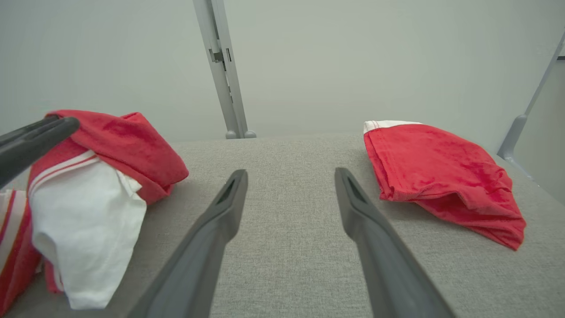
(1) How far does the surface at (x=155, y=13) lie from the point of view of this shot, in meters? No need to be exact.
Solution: 0.58 meters
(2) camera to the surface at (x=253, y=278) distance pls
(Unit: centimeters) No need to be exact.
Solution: 20 centimeters
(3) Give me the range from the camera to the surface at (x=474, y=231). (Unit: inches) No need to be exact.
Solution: 9 inches
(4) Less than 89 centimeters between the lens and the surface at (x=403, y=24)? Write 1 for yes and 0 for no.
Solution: 1
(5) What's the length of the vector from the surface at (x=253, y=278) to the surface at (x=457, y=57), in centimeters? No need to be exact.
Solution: 75 centimeters
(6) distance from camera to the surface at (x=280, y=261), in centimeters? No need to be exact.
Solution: 21 centimeters
